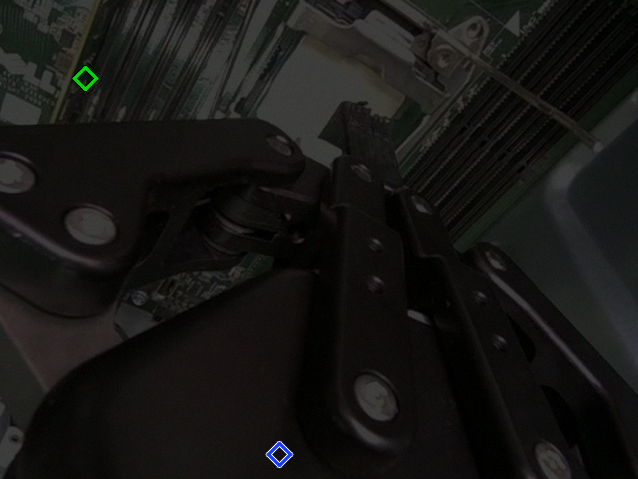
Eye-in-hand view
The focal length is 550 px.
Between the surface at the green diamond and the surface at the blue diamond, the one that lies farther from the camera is the surface at the green diamond.
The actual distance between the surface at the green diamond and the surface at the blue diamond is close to 17.1 centimetres.
